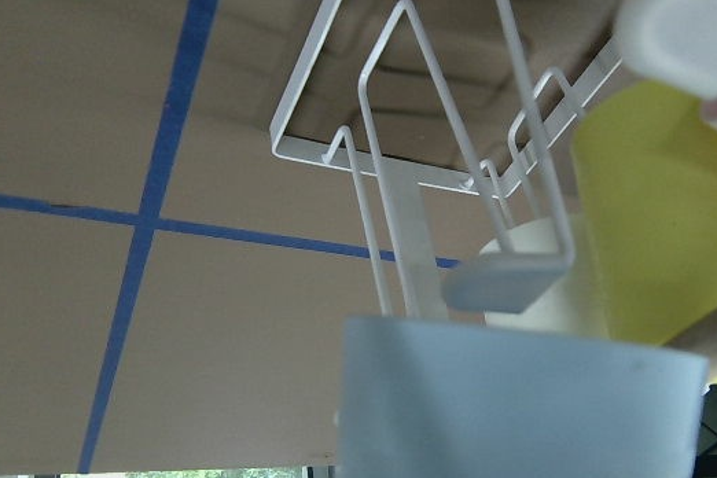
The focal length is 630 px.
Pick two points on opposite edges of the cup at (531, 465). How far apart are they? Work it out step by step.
True size ≈ 6.7 cm
Endpoints: (340, 453), (689, 476)
Apparent size = √((689 − 340)² + (476 − 453)²) = 350 px
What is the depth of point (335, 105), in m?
0.287
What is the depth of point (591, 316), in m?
0.219
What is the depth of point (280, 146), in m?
0.294
